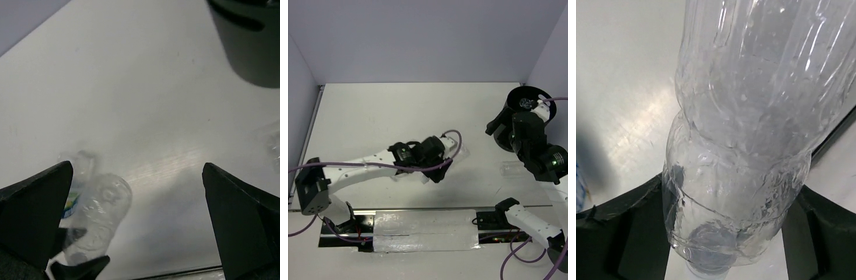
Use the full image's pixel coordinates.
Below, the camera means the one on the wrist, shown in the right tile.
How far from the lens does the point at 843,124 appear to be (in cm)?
27.7

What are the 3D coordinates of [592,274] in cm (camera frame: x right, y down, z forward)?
(-3.2, 3.4, 6.5)

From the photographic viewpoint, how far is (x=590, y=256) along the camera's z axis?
61mm

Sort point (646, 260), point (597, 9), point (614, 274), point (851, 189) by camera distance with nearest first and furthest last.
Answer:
point (614, 274) → point (646, 260) → point (597, 9) → point (851, 189)

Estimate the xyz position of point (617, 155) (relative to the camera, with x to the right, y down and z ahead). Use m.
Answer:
(-0.102, 0.017, 0.268)

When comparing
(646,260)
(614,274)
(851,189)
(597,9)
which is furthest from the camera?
(851,189)

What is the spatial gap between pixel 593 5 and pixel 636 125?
115 millimetres

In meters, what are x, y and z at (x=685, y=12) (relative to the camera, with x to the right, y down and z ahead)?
(-0.029, -0.123, 0.243)

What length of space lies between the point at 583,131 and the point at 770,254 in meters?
0.256

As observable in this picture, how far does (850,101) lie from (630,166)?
0.841 ft

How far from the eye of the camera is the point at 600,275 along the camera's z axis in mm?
68

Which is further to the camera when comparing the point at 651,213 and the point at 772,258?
the point at 772,258

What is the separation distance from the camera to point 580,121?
0.846 feet

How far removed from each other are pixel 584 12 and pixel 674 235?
0.730 ft

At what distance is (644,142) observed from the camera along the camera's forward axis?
0.267 meters

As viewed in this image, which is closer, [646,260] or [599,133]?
[646,260]

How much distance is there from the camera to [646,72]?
25.2 cm

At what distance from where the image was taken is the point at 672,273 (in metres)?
0.304

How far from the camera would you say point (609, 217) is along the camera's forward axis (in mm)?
75

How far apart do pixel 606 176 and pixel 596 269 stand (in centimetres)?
22.3

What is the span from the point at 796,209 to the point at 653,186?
0.201ft

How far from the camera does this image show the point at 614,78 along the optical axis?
0.252 metres

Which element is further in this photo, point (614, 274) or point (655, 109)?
point (655, 109)
